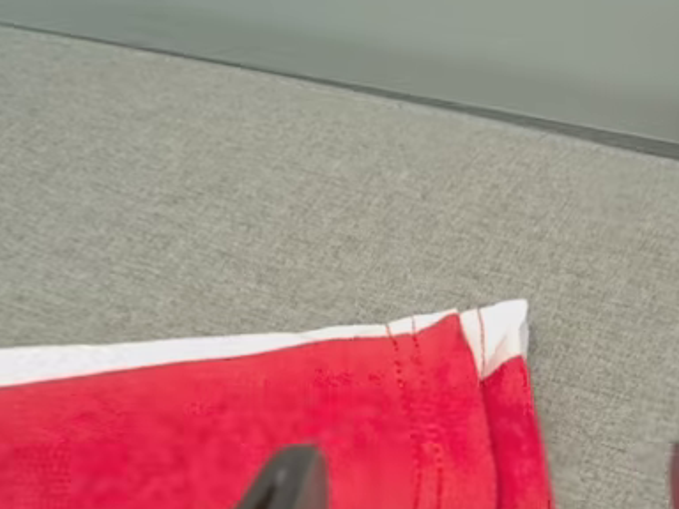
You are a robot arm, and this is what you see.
Tell me the distance from the viewpoint to the surface at 78,285. A rough figure will do. approximately 262 mm
How far is the surface at 368,119 from where the picture was taken? A rough figure will do. approximately 293 mm
Estimate, in the real 3D scene, the distance from the surface at 368,119 to the surface at 126,341. A rough figure will do. approximately 106 mm
Let me check the distance from the surface at 644,23 to the surface at 78,285. A rough figure will do. approximately 413 mm
Depth estimate for the surface at 126,341, please. A rough figure will do. approximately 244 mm
Which is the more faraway one, the surface at 99,382 or the surface at 644,23? the surface at 644,23
I'd like to know which is nearer the camera: the surface at 607,327 or the surface at 503,98. the surface at 607,327
